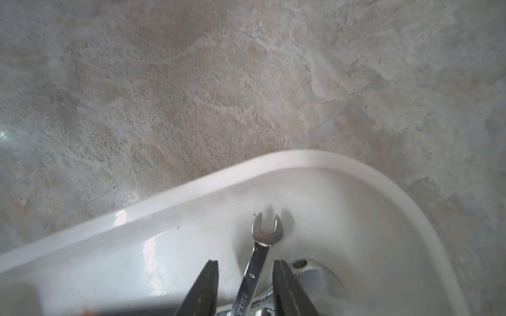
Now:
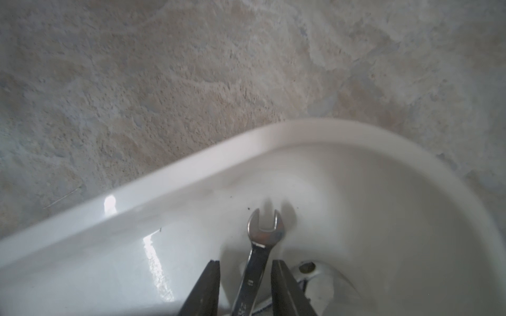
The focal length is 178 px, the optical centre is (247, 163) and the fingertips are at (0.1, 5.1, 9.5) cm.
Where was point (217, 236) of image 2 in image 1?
[225, 235]
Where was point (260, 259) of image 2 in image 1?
[261, 256]
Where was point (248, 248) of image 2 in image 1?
[252, 246]
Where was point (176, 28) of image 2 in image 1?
[202, 61]
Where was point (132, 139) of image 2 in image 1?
[160, 150]
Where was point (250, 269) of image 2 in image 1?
[252, 264]
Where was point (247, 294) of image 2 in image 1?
[249, 285]
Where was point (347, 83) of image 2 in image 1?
[343, 113]
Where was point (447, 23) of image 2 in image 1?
[431, 66]
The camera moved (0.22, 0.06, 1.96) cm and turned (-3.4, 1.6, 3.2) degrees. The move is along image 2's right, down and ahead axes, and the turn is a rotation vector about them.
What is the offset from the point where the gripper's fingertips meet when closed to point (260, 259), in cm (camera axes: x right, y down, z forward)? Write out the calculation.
In image 1: (261, 256)
Lens distortion: small, but non-square pixels can throw off triangulation
Estimated depth ≈ 9.8 cm
Right of the camera ≈ 0.7 cm
Down from the camera ≈ 5.0 cm
From the fingertips = (right, down, depth) - fingertips = (0.7, 5.0, 9.8) - (0.1, 5.1, 9.5) = (0.6, -0.1, 0.3) cm
If I closed now, would that point be between the fingertips? yes
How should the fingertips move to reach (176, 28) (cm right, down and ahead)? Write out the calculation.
In image 1: (202, 61)
Lens distortion: small
Without the rotation = (202, 61) rotated by (3.4, -1.6, -3.2) degrees = (189, 49)
Parallax in y = 49 - 28 = 21 px
Pixels from centre = 49 - 163 = -114 px
Depth = (focal length * move down - pixels from centre * move ahead) / parallax = (178 * 0.06 - (-114) * 1.96) / 21 = (10.68 - (-223.44)) / 21 = 234.12 / 21 = 11.1 cm
Right of the camera ≈ -4.4 cm
Down from the camera ≈ -7.9 cm
From the fingertips = (right, down, depth) - fingertips = (-4.4, -7.9, 11.1) - (0.1, 5.1, 9.5) = (-4.5, -13.0, 1.6) cm
If I closed now, would that point be between the fingertips? no
